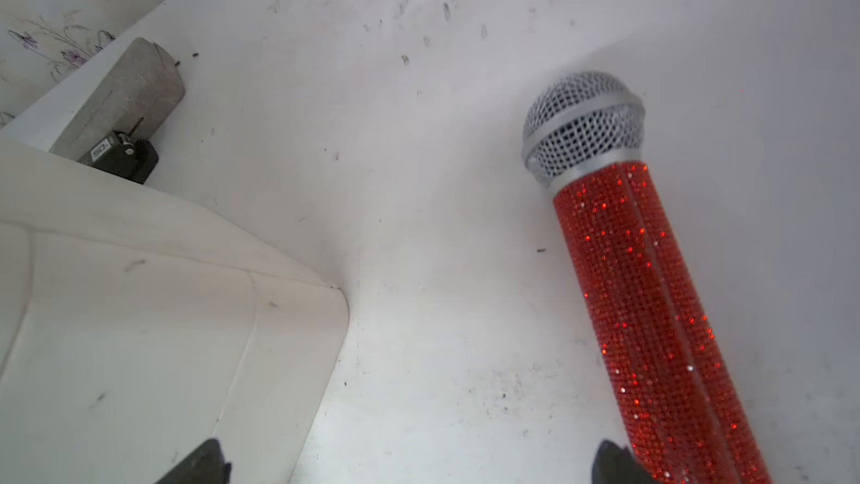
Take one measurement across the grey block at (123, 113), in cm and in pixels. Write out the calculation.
Actual size ≈ 6.9 cm
Edge pixels: (94, 90), (151, 134)
Apparent size = √((151 - 94)² + (134 - 90)²) = 72 px
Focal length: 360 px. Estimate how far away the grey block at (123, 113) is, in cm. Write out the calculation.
Depth = focal length × actual size / apparent size = 360 × 6.9 / 72 = 34.5 cm
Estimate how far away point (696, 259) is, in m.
0.16
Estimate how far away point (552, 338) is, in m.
0.18
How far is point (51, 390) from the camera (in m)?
0.10
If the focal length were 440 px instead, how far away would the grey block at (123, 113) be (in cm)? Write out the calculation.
Depth = focal length × actual size / apparent size = 440 × 6.9 / 72 = 42.2 cm
